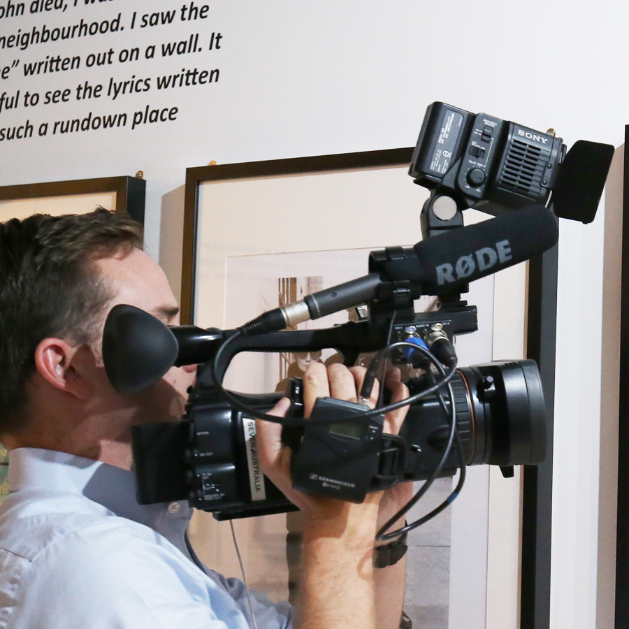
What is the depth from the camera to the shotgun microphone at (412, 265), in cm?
176.3
